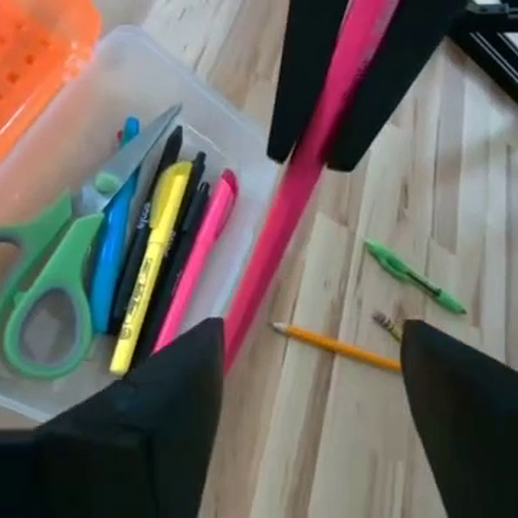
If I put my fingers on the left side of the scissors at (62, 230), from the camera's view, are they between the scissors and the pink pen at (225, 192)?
no

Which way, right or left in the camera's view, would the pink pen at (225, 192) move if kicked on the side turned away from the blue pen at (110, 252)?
left

